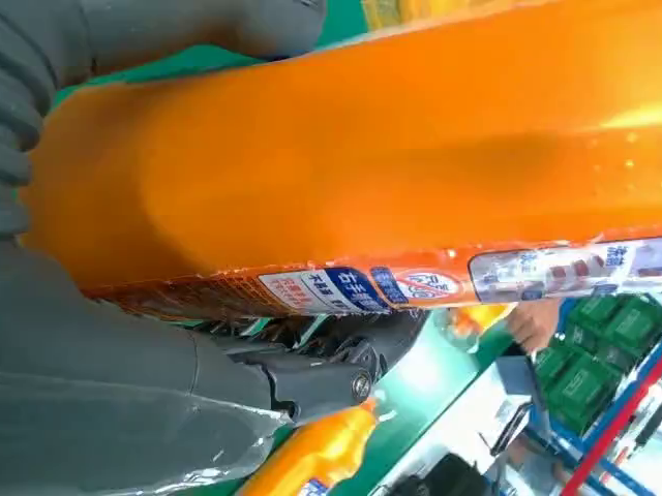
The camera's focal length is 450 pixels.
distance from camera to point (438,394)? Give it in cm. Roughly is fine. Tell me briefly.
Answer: From where the picture was taken, point (438,394) is about 74 centimeters away.
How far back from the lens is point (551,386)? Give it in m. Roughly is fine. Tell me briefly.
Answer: The range from the camera to point (551,386) is 2.48 meters.
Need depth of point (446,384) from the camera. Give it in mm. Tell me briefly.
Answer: The z-distance from the camera to point (446,384) is 737 millimeters.
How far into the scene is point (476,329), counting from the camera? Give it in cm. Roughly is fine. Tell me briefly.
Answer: The camera is separated from point (476,329) by 55 centimeters.
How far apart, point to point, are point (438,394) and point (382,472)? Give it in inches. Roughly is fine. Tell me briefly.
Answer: The distance separating point (438,394) and point (382,472) is roughly 6 inches.
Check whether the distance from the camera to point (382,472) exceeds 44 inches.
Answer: No
